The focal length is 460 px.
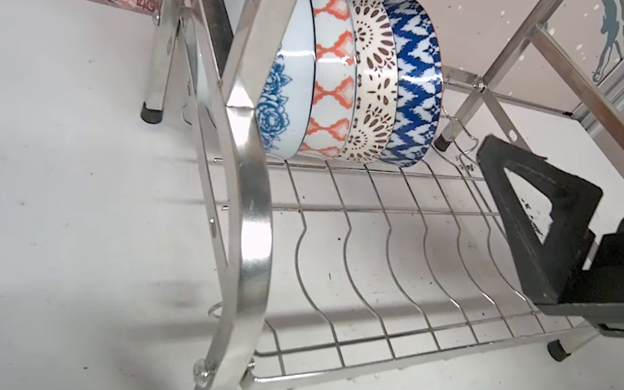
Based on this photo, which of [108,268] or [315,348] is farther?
[315,348]

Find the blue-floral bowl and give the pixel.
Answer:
(276,92)

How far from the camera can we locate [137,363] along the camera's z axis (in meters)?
0.25

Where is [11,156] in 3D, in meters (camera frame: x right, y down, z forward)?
(-0.190, -0.022, 0.295)

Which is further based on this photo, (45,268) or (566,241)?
(45,268)

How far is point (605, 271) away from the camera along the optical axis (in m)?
0.21

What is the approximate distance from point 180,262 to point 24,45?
0.21 m

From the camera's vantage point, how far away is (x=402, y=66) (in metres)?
0.29

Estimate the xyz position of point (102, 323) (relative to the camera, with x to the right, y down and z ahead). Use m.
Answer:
(-0.114, 0.066, 0.254)

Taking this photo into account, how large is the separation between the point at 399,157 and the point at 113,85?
23.1 cm

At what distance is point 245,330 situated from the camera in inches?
6.09

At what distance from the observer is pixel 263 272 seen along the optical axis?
0.494ft

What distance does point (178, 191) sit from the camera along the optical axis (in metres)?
0.33

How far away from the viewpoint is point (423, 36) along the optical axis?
291mm

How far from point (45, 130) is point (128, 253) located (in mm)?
106

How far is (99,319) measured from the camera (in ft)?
0.83

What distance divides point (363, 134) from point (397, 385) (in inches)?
6.19

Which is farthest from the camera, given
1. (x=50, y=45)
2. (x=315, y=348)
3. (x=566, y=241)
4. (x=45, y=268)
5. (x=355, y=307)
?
(x=50, y=45)
